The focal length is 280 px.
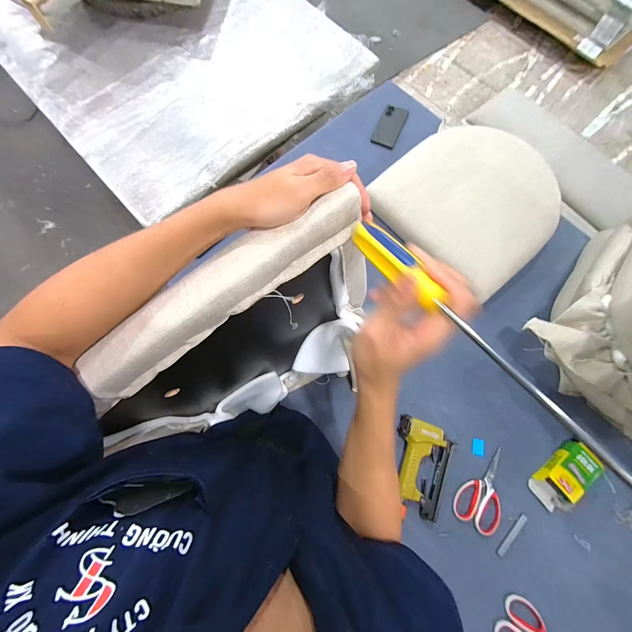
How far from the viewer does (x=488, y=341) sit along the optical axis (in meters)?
0.74

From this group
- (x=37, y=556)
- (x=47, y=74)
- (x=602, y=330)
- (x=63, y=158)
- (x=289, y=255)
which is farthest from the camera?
(x=63, y=158)

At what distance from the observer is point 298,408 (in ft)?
2.29

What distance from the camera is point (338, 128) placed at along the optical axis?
36.04 inches

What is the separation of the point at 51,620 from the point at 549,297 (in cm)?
103.0

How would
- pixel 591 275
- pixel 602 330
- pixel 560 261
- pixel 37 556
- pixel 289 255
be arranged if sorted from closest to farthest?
pixel 37 556 < pixel 289 255 < pixel 602 330 < pixel 591 275 < pixel 560 261

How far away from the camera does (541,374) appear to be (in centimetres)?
72.9

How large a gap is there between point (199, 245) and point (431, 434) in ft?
2.05

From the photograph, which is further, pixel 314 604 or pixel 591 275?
pixel 591 275

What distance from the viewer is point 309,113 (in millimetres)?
959

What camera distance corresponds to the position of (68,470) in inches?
8.44

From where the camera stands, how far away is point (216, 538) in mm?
185

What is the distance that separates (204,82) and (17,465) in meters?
1.18

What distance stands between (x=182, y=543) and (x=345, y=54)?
135.1 centimetres

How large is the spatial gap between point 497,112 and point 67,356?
2428 millimetres

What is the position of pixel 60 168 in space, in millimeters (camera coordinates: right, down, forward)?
(-1540, -890, 1702)

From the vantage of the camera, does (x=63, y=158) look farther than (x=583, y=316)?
Yes

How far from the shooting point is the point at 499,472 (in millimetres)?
661

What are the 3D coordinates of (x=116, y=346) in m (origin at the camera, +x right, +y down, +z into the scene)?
(-0.202, 0.031, 0.286)

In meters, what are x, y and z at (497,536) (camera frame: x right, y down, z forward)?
(0.401, 0.487, 0.625)

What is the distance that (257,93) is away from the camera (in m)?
0.97

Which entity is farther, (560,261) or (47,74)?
(47,74)

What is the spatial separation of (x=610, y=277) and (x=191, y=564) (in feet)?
2.98
